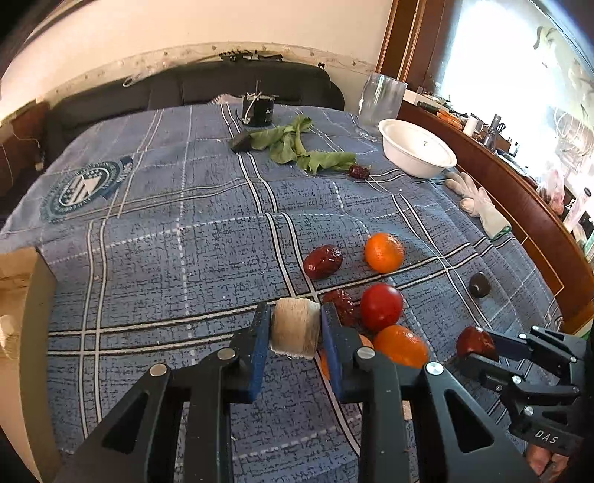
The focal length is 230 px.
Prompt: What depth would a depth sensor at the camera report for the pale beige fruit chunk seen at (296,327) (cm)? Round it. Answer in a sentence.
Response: The z-distance from the camera to the pale beige fruit chunk seen at (296,327) is 11 cm.

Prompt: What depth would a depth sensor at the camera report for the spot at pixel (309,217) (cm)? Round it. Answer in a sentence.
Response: The z-distance from the camera to the spot at pixel (309,217) is 19 cm.

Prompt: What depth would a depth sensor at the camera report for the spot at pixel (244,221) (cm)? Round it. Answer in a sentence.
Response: The z-distance from the camera to the spot at pixel (244,221) is 17 cm.

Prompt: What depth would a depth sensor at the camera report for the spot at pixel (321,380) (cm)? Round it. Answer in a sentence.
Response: The z-distance from the camera to the spot at pixel (321,380) is 12 cm.

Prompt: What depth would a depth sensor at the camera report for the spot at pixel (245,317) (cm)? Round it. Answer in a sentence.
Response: The z-distance from the camera to the spot at pixel (245,317) is 14 cm.

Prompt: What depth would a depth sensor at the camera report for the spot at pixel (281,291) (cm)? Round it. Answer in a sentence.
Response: The z-distance from the camera to the spot at pixel (281,291) is 15 cm.

